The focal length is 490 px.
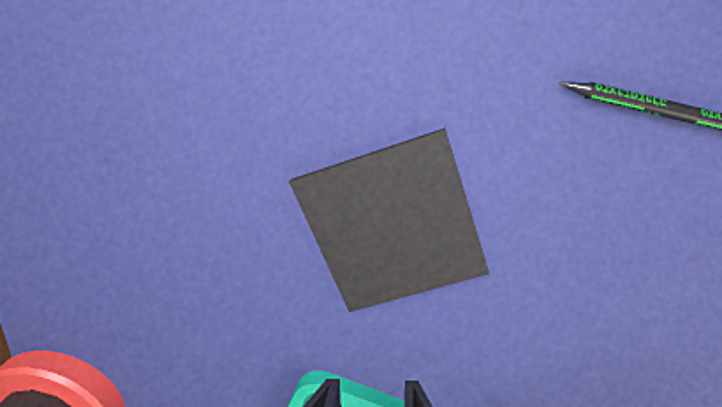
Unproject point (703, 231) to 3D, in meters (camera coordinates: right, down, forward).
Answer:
(0.191, 0.016, 0.260)

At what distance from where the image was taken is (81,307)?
1.067 ft

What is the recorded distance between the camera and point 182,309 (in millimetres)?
317

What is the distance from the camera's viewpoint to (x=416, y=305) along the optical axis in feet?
0.976

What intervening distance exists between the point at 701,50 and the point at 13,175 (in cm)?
36.6

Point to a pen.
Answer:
[694,115]

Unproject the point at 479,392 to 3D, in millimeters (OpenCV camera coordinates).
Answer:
(80, 127, 317)

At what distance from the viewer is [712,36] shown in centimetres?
22.6

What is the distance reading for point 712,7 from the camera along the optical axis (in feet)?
0.730

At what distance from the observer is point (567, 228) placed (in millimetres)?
268

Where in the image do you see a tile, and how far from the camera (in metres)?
[393, 221], 0.274 metres

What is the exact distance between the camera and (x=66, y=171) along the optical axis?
0.955 ft

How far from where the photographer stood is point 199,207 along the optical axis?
290 mm
